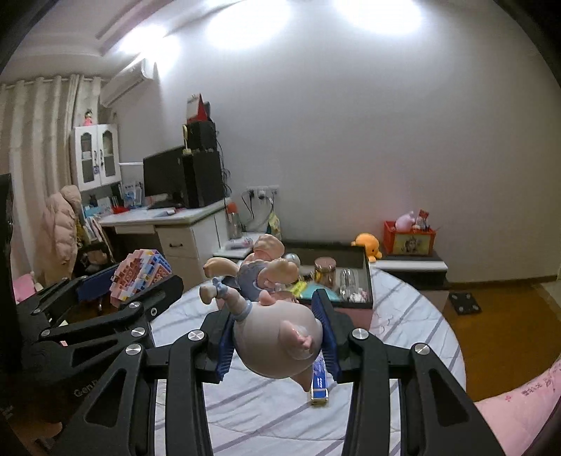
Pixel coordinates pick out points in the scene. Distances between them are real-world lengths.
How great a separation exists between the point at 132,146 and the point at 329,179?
1.960 meters

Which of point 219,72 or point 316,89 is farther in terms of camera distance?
point 219,72

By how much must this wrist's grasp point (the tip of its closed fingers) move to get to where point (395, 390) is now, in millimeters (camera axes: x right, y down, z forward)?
(147, 150, 60)

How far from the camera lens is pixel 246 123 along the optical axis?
1349mm

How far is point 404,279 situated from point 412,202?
1.770 ft

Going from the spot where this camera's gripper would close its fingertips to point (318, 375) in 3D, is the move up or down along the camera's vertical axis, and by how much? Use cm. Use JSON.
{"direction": "down", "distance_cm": 13.5}

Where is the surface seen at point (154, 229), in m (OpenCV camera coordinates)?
(-0.766, -0.069, 1.215)

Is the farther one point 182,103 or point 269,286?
point 182,103

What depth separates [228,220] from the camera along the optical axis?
1501 mm

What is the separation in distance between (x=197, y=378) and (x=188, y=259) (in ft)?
4.176

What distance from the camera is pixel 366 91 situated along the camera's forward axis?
41.50 inches

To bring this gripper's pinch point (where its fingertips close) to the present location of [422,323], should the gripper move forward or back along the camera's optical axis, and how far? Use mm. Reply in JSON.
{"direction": "forward", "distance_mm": 160}

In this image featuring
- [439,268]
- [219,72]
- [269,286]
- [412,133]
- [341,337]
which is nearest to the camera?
[341,337]

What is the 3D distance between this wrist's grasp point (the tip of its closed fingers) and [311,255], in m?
0.415

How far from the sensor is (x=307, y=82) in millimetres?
1135

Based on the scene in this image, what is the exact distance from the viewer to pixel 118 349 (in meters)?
0.063

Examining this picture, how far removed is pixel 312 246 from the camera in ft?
1.748

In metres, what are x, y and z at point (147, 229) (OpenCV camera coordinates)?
(-0.836, -0.074, 1.233)

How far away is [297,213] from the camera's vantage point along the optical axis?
1490mm

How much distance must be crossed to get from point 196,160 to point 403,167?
1.318 metres

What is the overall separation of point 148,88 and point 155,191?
3.594 feet

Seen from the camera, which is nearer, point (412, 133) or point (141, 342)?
point (141, 342)

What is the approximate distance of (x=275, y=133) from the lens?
4.355ft

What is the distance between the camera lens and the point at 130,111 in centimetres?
157.7

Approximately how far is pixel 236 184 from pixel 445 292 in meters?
1.593

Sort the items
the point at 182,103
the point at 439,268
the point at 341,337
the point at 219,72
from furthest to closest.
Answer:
the point at 182,103, the point at 219,72, the point at 439,268, the point at 341,337

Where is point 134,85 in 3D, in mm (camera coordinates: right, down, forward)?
(-1384, -1522, 1354)
